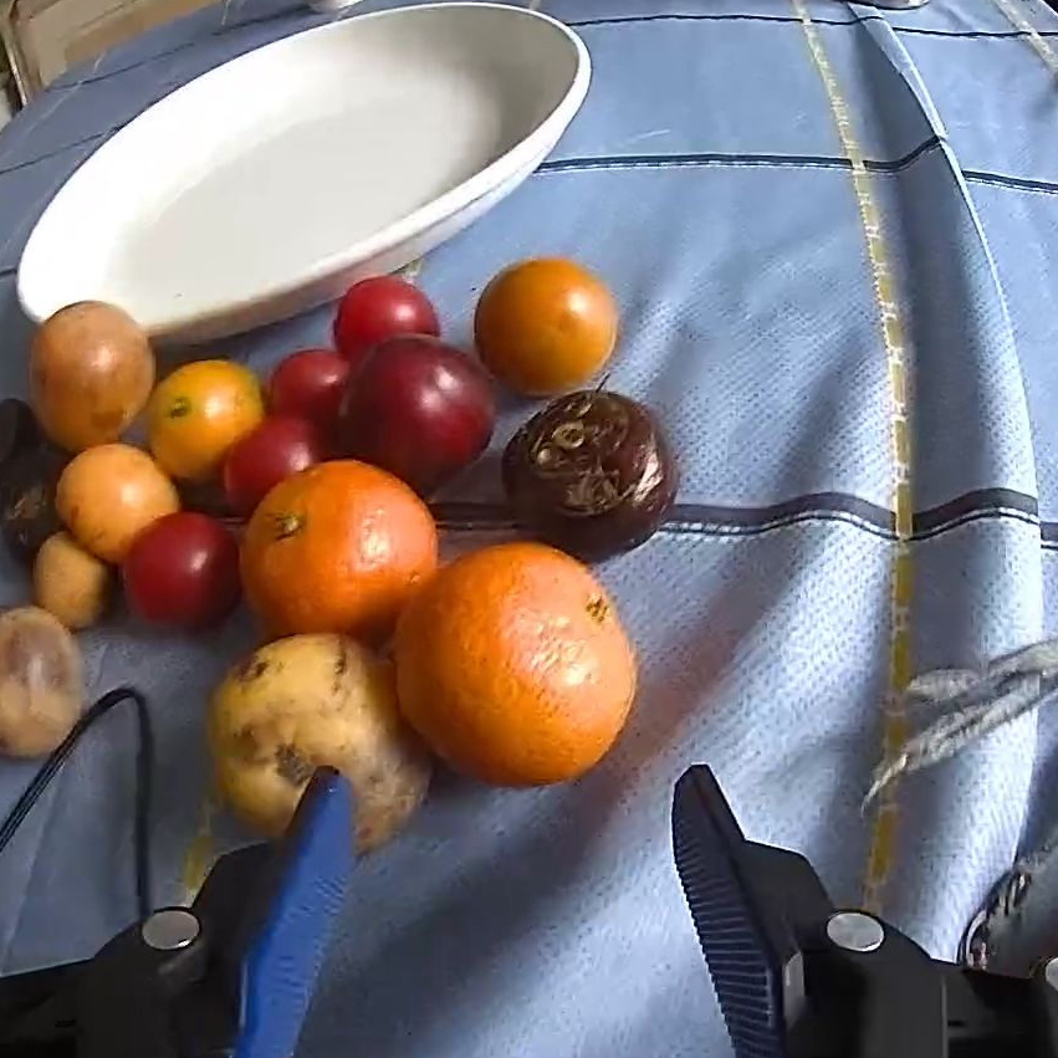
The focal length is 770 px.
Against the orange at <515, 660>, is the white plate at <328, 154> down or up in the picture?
up
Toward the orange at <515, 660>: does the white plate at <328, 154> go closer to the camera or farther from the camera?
closer
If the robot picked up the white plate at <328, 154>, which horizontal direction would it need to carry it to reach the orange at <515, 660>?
right
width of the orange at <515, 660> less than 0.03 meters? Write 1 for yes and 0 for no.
0
